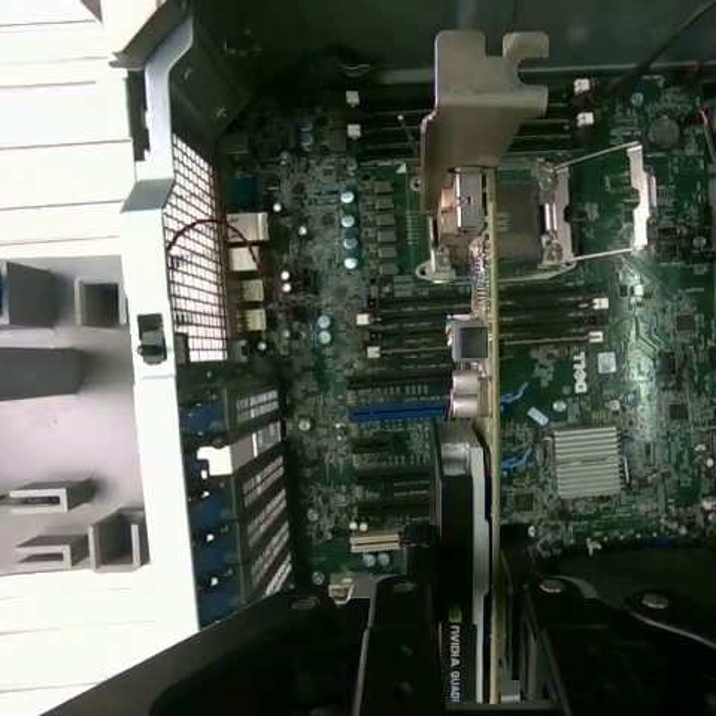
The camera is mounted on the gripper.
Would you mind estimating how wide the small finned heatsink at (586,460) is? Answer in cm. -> 4.2 centimeters
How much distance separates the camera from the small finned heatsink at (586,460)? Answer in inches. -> 15.0 inches
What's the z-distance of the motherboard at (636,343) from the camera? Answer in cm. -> 38.3 centimeters
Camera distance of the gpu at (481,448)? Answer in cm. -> 14.5 centimeters
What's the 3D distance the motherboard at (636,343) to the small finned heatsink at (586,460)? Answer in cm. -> 8.2 centimeters
